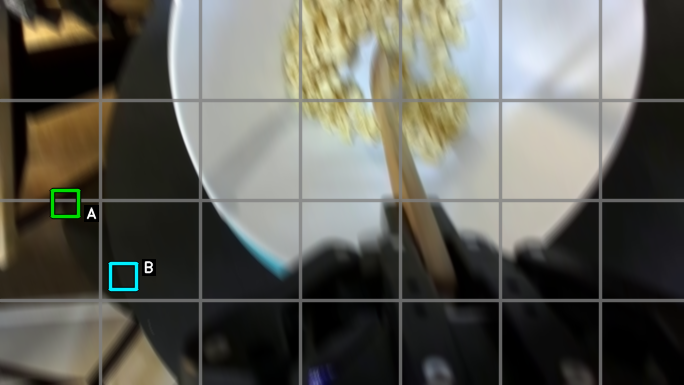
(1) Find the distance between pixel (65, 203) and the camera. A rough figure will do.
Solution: About 935 mm
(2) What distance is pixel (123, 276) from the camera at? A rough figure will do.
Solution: About 538 mm
